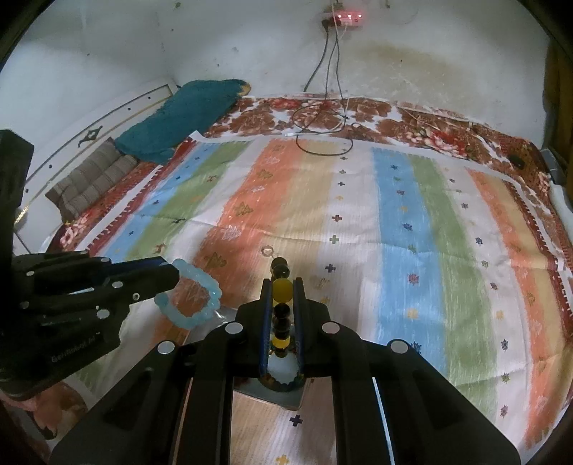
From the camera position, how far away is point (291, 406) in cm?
20.0

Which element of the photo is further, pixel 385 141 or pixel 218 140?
pixel 218 140

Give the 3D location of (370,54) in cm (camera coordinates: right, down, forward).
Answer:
(34.7, -73.6, 62.7)

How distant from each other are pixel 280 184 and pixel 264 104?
0.595 meters

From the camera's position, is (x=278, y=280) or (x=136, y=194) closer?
(x=278, y=280)

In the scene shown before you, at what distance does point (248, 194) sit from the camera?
0.477 metres

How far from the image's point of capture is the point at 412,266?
1.027 feet

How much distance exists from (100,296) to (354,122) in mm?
841

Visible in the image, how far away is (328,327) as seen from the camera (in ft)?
0.256

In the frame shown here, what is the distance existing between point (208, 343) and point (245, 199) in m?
0.417

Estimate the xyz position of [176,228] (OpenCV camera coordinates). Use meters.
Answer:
(-0.229, -0.013, 0.424)

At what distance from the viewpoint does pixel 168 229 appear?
16.67 inches

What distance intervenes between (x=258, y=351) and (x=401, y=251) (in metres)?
0.335

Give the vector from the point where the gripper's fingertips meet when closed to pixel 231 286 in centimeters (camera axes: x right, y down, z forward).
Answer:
(-8.4, 4.3, 19.5)

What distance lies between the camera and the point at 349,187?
0.468m

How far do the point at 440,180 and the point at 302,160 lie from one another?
15.11 inches

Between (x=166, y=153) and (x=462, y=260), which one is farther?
(x=166, y=153)

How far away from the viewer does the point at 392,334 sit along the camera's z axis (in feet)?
0.810

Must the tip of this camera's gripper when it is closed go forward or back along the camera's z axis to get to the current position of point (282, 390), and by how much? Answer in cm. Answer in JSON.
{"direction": "forward", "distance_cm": 8.4}

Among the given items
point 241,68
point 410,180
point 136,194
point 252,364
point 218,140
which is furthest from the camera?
point 241,68

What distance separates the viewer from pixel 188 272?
0.151m

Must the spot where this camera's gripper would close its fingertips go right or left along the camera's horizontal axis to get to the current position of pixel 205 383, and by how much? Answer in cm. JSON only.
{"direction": "left", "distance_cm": 2.4}

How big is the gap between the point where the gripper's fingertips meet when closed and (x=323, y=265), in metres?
0.218

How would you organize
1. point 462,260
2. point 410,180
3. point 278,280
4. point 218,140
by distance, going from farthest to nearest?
point 218,140 > point 410,180 > point 462,260 > point 278,280

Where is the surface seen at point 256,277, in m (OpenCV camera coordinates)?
(-0.045, 0.066, 0.336)

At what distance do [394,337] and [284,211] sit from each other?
301 millimetres

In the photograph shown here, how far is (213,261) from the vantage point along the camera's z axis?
0.359 meters
